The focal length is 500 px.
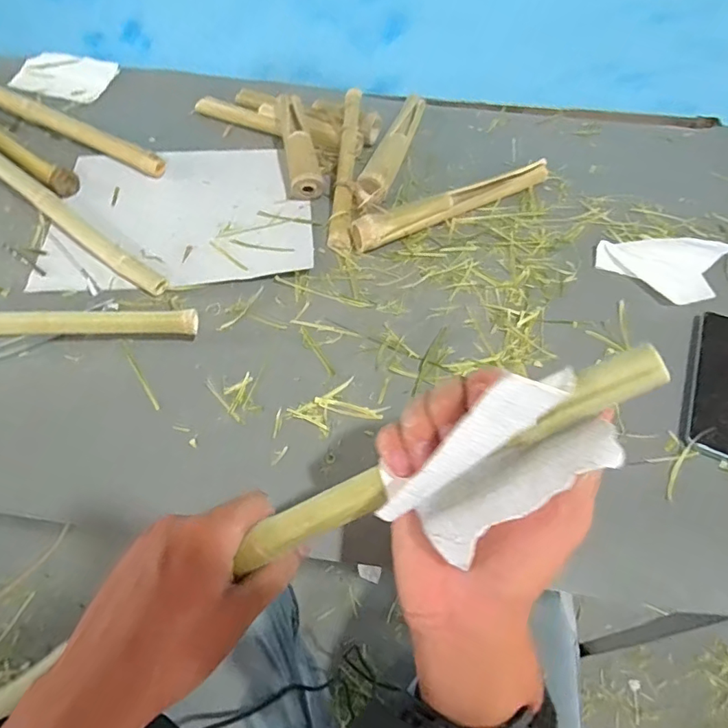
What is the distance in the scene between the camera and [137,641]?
9.39 inches

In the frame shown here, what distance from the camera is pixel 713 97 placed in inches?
45.83

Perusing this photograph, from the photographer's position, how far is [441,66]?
1.157 m

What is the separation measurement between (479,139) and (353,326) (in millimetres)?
363

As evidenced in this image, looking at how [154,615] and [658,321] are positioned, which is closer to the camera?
[154,615]

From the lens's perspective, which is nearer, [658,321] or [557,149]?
[658,321]

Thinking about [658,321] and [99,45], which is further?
[99,45]

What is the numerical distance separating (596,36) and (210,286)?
111.0 centimetres

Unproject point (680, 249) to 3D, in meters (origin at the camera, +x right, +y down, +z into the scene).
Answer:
(0.324, -0.117, 0.515)

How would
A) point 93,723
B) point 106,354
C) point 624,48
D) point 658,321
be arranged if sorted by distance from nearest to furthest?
point 93,723 < point 106,354 < point 658,321 < point 624,48

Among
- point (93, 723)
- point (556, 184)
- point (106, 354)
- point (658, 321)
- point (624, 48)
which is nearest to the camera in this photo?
point (93, 723)

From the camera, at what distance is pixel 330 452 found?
1.268 ft

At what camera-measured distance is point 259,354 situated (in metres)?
0.446

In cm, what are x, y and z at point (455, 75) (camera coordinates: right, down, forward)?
(21.1, -66.9, 116.9)

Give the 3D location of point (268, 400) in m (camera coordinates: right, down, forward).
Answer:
(-0.079, 0.030, 0.417)

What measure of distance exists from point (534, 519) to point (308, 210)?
0.444 meters

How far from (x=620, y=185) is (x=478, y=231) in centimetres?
21.9

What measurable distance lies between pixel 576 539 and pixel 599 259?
39.5 centimetres

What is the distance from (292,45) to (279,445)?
1.093 meters

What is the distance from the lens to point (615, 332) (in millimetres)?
477

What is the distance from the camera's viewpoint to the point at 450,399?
0.249 metres

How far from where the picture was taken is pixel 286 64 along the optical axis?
117.8cm

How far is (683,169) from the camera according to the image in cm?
62.9
